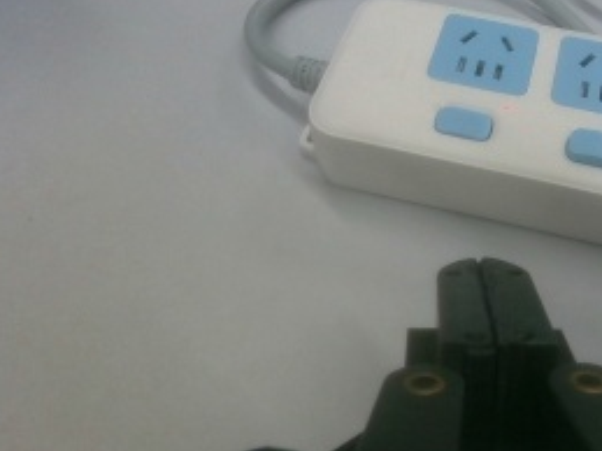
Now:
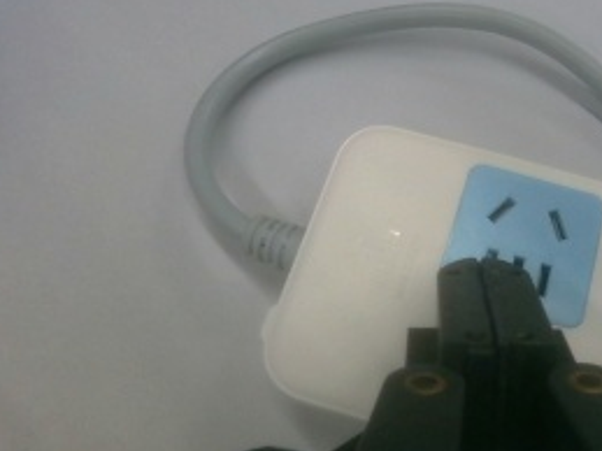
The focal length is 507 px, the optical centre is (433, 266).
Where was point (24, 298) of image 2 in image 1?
[120, 131]
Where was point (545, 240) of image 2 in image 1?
[499, 51]
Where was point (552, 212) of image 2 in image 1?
[503, 38]
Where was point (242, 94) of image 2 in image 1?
[280, 12]
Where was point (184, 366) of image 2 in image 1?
[241, 169]
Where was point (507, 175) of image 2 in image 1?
[472, 19]
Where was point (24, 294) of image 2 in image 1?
[120, 129]
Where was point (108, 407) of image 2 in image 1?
[183, 195]
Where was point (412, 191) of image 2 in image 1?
[407, 28]
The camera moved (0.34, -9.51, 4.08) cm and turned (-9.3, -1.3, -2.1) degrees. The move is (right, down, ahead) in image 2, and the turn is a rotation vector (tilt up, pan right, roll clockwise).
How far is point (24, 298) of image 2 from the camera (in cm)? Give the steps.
Match in image 1: (120, 131)
Lens distortion: small
With the camera's turn undone = (120, 131) rotated by (9.3, 1.3, 2.1) degrees = (124, 29)
Parallax in y = 29 - 298 = -269 px
Pixels from centre = 29 - 266 = -237 px
Depth = (focal length × move down - pixels from centre × move ahead) / parallax = (507 × (-9.51) - (-237) × 4.08) / (-269) = (-4821.57 - (-966.96)) / (-269) = -3854.61 / (-269) = 14.3 cm
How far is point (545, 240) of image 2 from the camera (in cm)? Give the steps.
Match in image 1: (499, 51)
Lens distortion: small
With the camera's turn undone = (499, 51) rotated by (9.3, 1.3, 2.1) degrees = (527, -52)
Parallax in y = -52 - 240 = -292 px
Pixels from centre = -52 - 266 = -318 px
Depth = (focal length × move down - pixels from centre × move ahead) / parallax = (507 × (-9.51) - (-318) × 4.08) / (-292) = (-4821.57 - (-1297.44)) / (-292) = -3524.13 / (-292) = 12.1 cm
